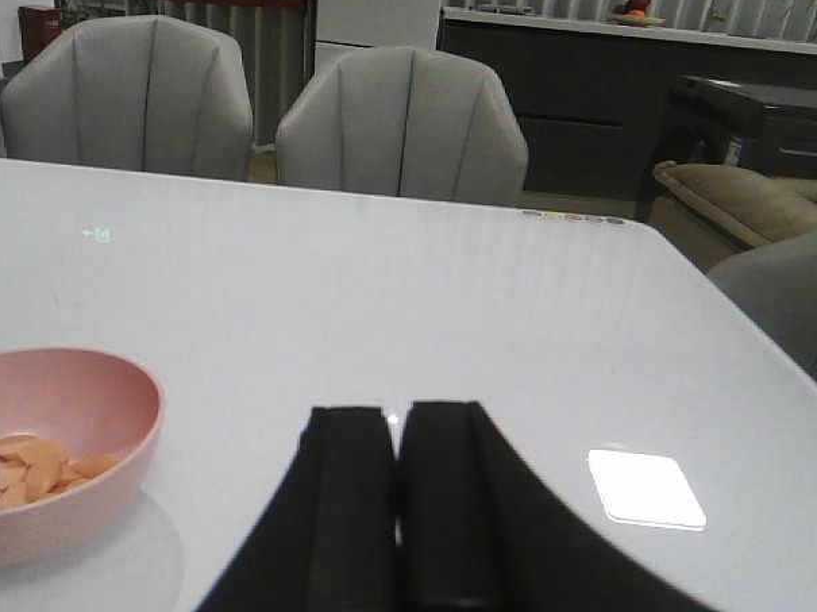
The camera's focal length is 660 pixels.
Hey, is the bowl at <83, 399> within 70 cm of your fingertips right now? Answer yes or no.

yes

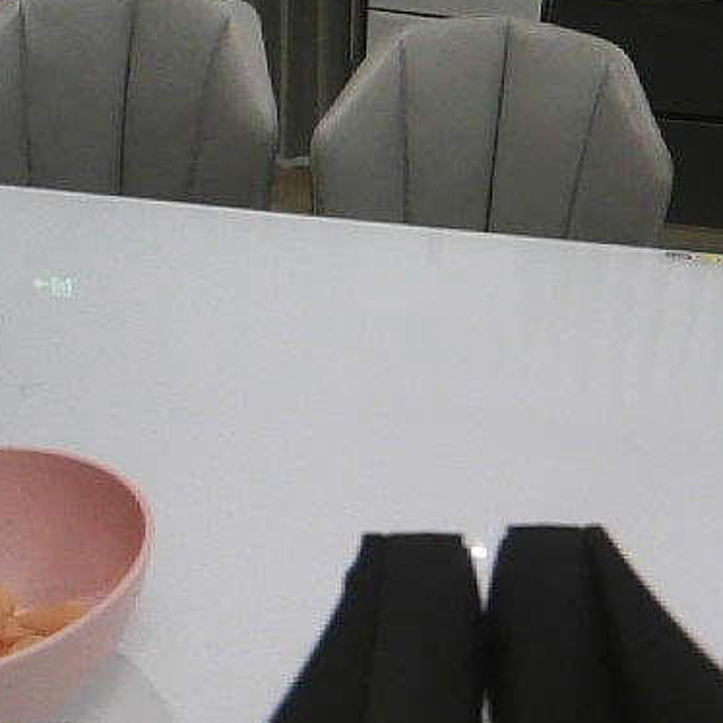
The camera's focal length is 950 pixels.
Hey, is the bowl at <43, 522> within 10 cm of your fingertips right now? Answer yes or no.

no

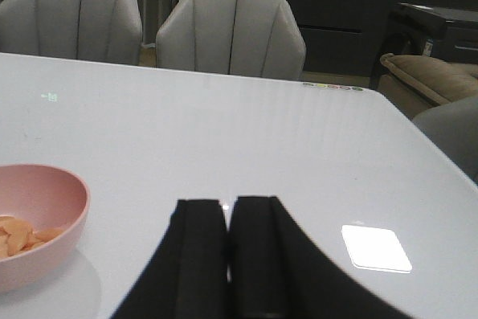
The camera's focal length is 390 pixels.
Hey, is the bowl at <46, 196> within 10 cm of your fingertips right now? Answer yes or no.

no

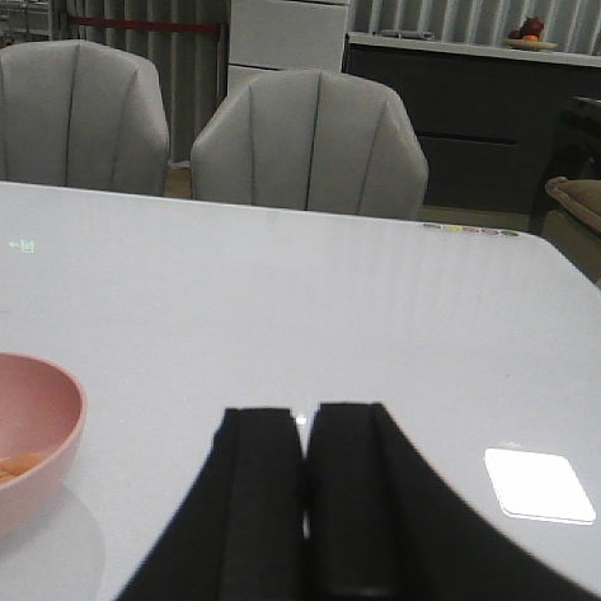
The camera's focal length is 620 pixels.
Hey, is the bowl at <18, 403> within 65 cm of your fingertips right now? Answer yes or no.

yes

